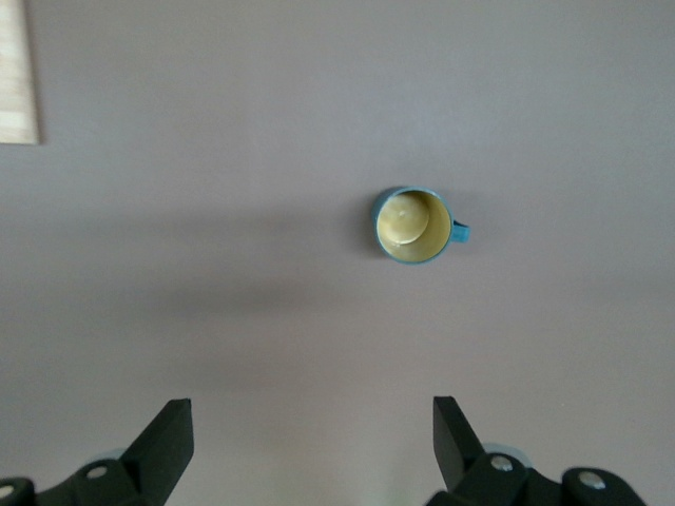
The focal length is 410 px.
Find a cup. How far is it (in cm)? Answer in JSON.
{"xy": [416, 227], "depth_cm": 51.9}
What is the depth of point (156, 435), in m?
0.122
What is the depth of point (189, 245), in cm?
52.6
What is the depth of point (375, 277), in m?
0.536
